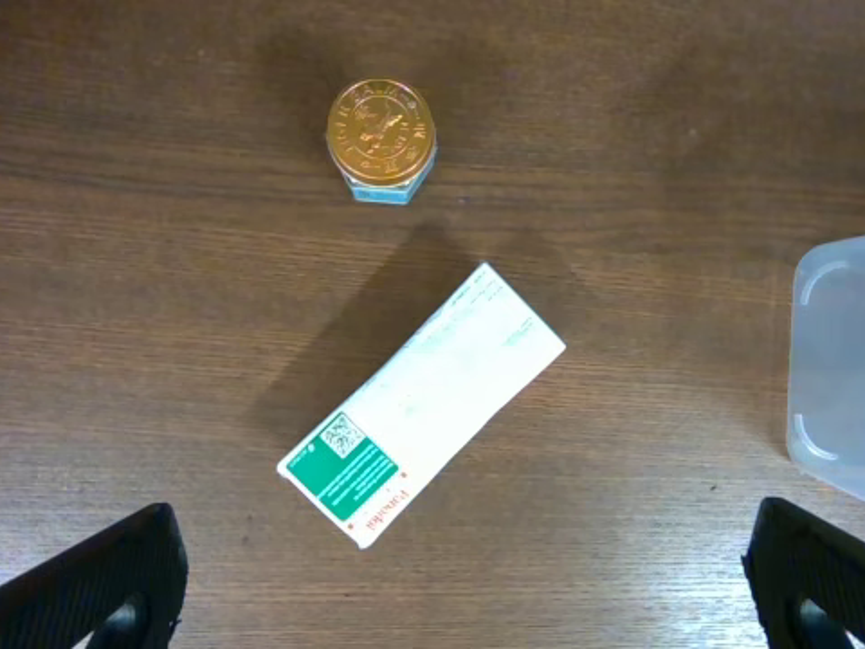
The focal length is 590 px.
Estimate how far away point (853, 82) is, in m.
0.294
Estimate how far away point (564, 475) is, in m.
0.280
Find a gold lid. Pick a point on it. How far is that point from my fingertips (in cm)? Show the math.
Where the fingertips would meet: at (467, 533), depth ≈ 9.5 cm
Gold lid: at (381, 127), depth ≈ 21.7 cm
Forward = object depth - fingertip depth = 21.7 - 9.5 = 12.2 cm
Right of the fingertips ≈ -3.3 cm
Down from the fingertips ≈ -10.8 cm
Straight-line distance = √(forward² + right² + down²) = √(12.2² + (-3.3)² + (-10.8)²) = 16.6 cm
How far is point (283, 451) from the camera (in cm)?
26.5
